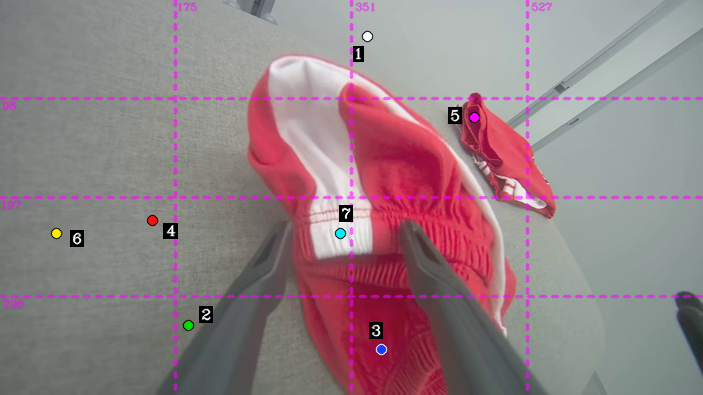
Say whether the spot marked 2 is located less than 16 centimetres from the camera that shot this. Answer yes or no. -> Yes.
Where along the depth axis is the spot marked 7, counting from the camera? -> Around 10.2 centimetres.
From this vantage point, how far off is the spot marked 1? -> Around 65.2 centimetres.
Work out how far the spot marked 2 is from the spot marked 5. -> Around 41.9 centimetres.
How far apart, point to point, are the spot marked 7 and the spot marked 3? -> Around 6.2 centimetres.
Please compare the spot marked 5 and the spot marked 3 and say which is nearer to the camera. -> The spot marked 3.
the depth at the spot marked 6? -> Around 10.0 centimetres.
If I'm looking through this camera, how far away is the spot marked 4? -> Around 12.1 centimetres.
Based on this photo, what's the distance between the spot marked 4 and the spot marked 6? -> Around 3.3 centimetres.
